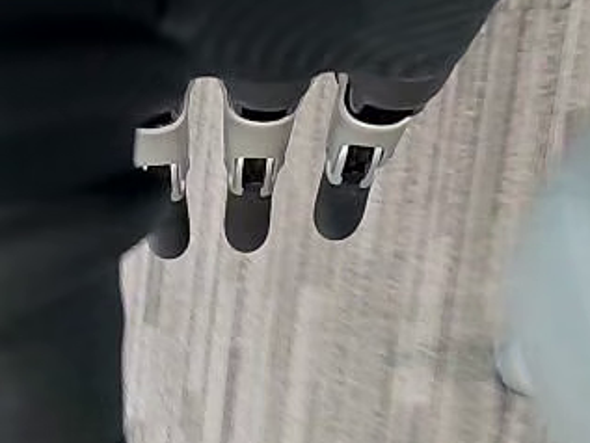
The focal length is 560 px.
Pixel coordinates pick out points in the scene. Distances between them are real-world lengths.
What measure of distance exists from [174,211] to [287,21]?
91 mm

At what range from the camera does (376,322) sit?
23.27 inches

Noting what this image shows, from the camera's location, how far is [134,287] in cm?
68.8

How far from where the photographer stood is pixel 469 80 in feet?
1.91

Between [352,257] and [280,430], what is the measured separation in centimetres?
20.8

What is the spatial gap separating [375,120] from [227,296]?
1.703 feet

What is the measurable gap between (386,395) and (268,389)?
128 mm

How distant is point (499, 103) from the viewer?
22.44 inches

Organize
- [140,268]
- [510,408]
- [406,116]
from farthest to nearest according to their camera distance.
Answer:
[140,268]
[510,408]
[406,116]

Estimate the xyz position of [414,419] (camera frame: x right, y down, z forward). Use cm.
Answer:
(11.9, 20.0, 57.2)

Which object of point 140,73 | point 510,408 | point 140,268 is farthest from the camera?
point 140,268

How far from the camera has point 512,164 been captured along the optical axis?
1.842ft

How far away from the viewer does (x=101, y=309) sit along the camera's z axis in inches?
2.46

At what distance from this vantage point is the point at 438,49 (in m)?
0.11

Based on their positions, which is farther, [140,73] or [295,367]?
[295,367]

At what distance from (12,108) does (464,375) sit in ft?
1.86

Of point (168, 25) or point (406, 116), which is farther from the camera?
point (406, 116)

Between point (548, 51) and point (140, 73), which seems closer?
point (140, 73)

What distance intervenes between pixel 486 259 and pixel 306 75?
1.626 feet

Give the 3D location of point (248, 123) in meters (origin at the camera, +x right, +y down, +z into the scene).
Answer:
(-0.013, -0.026, 0.154)

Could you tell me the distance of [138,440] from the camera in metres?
0.67

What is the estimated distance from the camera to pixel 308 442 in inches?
23.74

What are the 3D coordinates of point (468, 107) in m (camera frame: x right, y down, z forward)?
(0.159, -0.104, 0.578)
